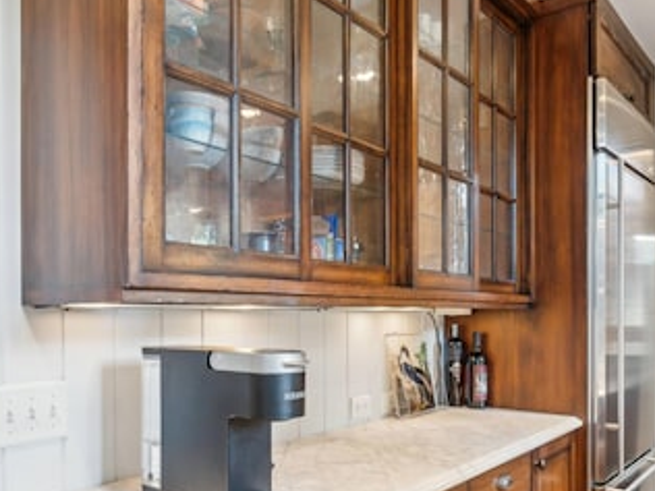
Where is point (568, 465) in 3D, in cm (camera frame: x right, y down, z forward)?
(87, 82, 241)

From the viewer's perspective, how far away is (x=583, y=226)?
2521mm

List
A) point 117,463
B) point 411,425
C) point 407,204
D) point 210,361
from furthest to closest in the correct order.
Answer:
point 411,425
point 407,204
point 117,463
point 210,361

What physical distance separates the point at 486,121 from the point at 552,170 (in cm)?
42

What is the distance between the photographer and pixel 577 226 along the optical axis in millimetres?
2536

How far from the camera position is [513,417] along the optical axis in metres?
2.43

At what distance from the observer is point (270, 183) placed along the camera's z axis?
55.2 inches

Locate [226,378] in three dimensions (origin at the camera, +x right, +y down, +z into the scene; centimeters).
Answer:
(-19, 25, 114)

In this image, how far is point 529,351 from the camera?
260 cm

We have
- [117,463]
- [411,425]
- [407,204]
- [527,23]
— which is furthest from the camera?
[527,23]

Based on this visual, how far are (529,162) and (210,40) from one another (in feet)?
5.52

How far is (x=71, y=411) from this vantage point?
4.25ft

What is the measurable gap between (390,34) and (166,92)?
34.5 inches

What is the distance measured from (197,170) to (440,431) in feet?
4.30

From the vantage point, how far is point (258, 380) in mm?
1106

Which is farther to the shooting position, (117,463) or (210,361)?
(117,463)

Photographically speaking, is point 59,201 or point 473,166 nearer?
point 59,201

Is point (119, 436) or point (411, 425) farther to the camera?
point (411, 425)

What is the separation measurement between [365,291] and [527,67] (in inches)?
58.9

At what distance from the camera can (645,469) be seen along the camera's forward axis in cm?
290

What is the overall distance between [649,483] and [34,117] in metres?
3.14

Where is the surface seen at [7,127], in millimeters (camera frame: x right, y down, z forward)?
(-666, -246, 1258)

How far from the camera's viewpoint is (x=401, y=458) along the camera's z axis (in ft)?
5.55
